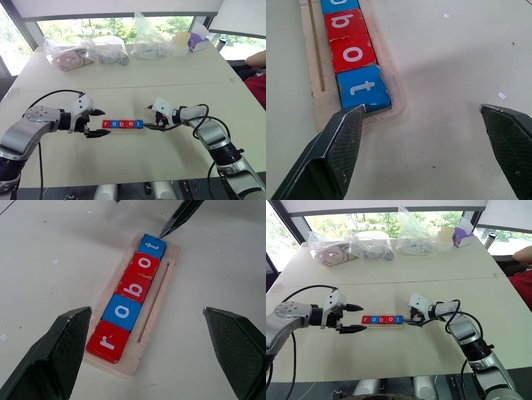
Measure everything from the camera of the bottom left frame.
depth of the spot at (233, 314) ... 3 in
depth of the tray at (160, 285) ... 7 in
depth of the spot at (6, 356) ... 6 in
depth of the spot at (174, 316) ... 7 in
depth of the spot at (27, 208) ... 9 in
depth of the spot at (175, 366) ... 6 in
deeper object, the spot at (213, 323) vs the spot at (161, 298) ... the spot at (161, 298)
